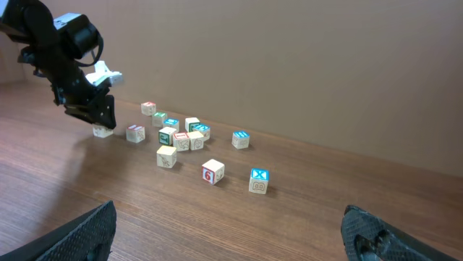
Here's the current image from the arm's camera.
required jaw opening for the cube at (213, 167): 4cm.
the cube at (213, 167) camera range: 41cm.
